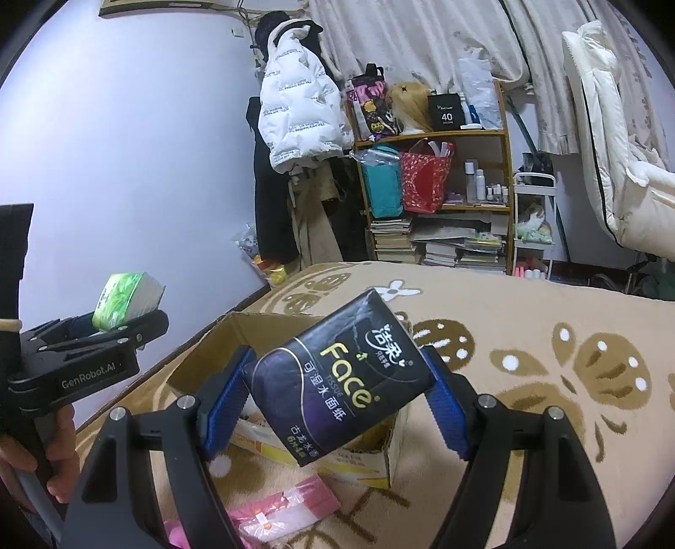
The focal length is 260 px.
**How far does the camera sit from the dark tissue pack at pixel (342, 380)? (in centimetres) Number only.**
9.0

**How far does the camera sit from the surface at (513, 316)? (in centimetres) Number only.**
36.9

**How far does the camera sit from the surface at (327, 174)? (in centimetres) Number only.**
120.6

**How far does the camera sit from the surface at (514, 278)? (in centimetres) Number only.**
47.0

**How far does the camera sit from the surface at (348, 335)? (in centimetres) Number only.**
9.6

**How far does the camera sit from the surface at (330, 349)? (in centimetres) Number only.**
9.4

